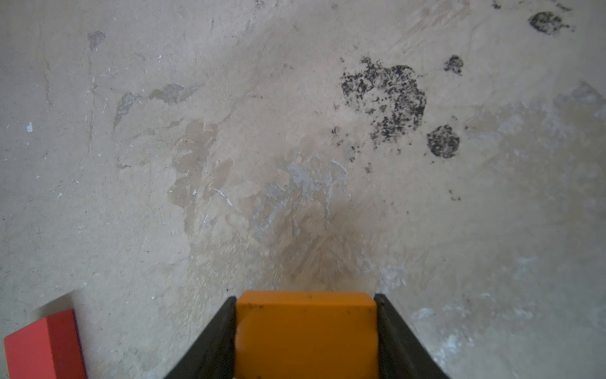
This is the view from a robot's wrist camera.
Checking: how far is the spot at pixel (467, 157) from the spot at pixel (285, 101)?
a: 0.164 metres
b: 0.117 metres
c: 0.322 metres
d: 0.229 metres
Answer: b
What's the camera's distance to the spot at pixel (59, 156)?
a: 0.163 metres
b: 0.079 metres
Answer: a
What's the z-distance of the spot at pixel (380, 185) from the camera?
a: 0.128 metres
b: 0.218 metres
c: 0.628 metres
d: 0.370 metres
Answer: a
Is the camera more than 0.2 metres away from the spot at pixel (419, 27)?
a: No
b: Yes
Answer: a
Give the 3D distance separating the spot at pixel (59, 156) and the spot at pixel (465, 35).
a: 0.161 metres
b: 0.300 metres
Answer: b
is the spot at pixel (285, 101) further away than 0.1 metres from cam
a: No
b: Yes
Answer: b
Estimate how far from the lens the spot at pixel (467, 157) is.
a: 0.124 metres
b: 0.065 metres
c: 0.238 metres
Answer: a
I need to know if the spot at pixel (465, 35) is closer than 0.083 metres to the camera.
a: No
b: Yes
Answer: a
